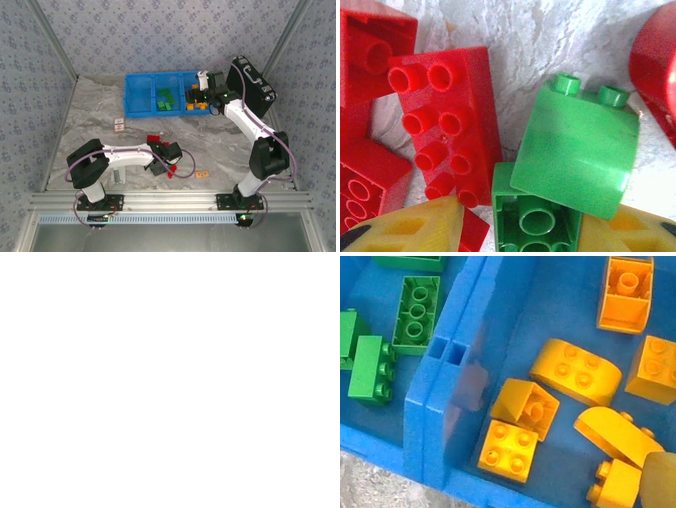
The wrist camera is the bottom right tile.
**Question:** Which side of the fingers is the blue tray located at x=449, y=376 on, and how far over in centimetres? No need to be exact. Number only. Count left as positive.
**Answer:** 1

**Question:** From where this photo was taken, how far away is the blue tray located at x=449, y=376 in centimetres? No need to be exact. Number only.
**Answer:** 20

